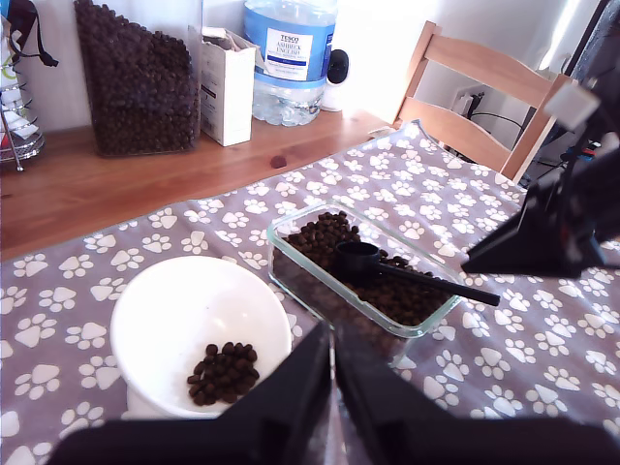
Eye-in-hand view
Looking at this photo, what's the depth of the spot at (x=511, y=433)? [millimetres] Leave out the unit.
55

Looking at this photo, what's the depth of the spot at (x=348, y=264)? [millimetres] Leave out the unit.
437

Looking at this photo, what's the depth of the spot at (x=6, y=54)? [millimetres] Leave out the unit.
475

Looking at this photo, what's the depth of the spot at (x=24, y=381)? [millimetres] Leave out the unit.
341

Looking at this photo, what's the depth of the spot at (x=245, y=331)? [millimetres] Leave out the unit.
363

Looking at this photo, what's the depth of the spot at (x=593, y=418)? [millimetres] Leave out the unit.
399

